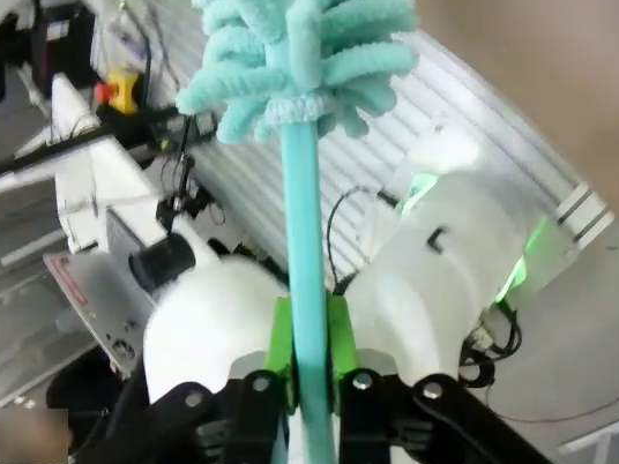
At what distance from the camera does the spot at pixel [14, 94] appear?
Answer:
307 cm.
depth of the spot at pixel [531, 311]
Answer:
125 cm.
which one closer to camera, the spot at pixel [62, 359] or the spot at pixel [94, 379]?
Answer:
The spot at pixel [94, 379].
